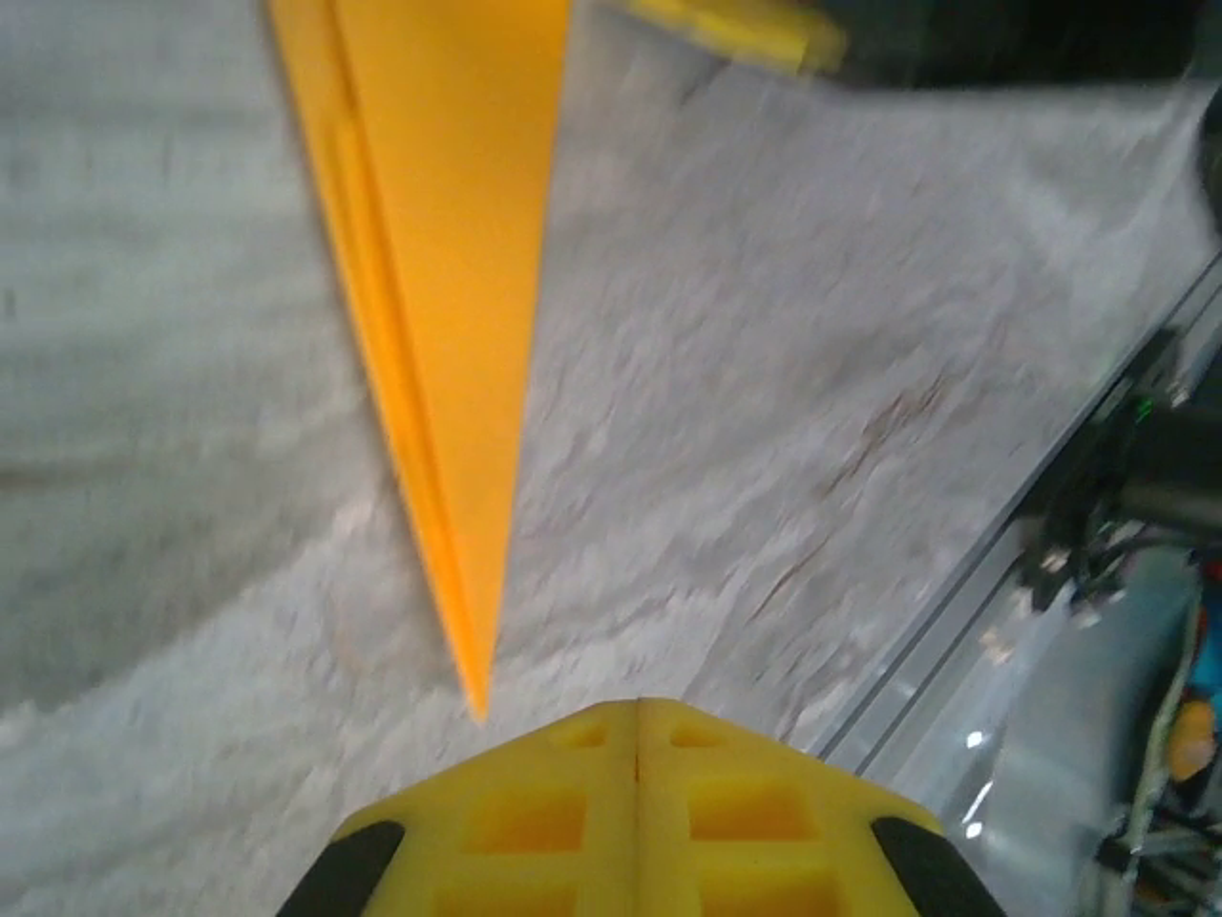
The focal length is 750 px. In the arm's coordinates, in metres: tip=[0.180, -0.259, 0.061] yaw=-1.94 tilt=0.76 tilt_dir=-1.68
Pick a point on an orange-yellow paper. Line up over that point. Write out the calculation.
Orange-yellow paper: at (426, 96)
Spot straight below the gripper: (445, 615)
Offset right in the image ≈ 0.003 m
Offset up in the image ≈ 0.081 m
Image right, in the arm's axes = (cos(yaw), sin(yaw)) = (cos(-1.94), sin(-1.94)) = (-0.361, -0.933)
Image up, in the arm's axes = (-sin(yaw), cos(yaw)) = (0.933, -0.361)
Move = offset right × image right + offset up × image up = 0.003 × (-0.361, -0.933) + 0.081 × (0.933, -0.361) = (0.074, -0.032) m
Goal = tip + move = (0.180, -0.259) + (0.074, -0.032) = (0.254, -0.291) m
Length of the move = √(0.074² + (-0.032)²) = 0.081 m
Lined up to begin with (within 0.02 m)? 0.081 ≥ 0.02, so no
